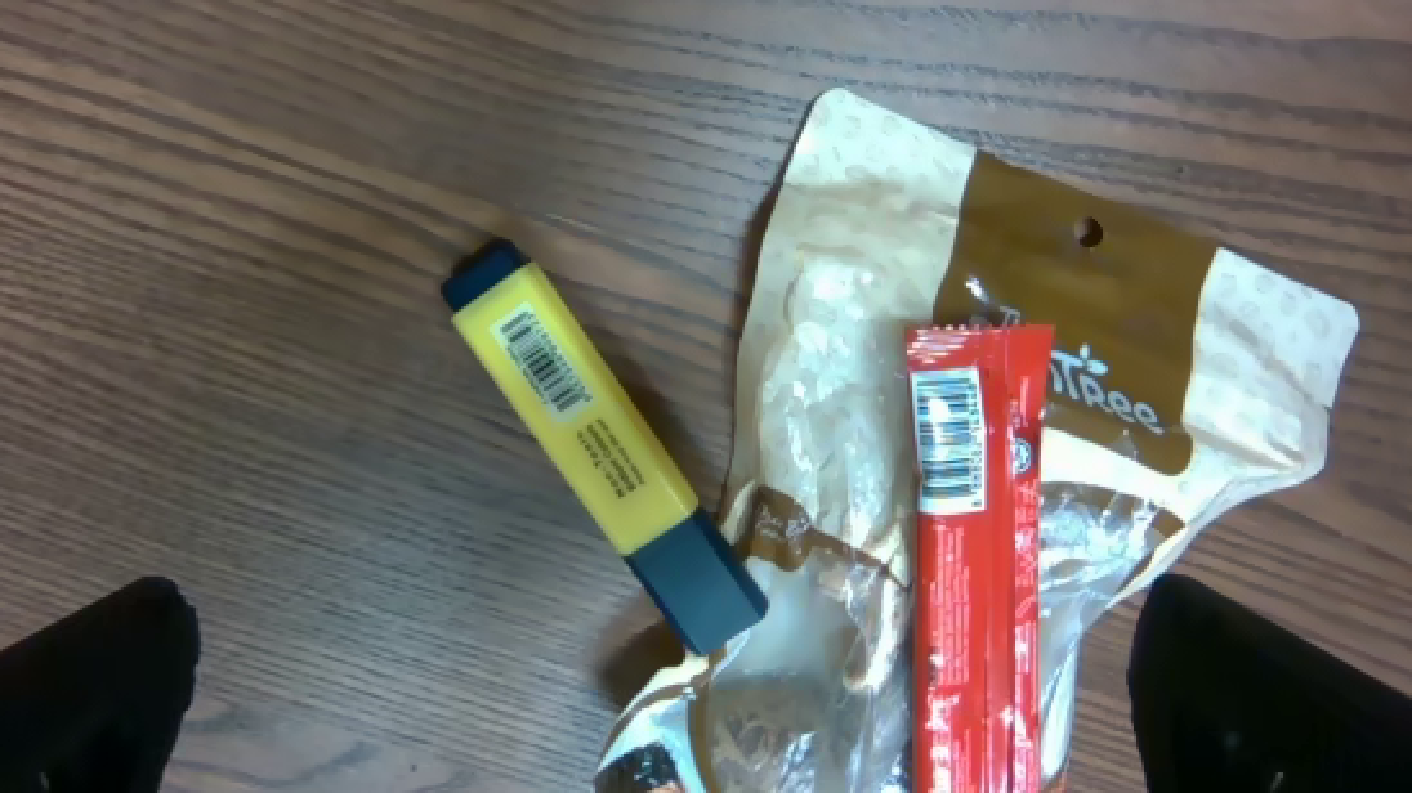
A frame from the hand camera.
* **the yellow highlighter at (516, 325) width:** 1.0 inches
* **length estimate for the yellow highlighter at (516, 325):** 4.6 inches
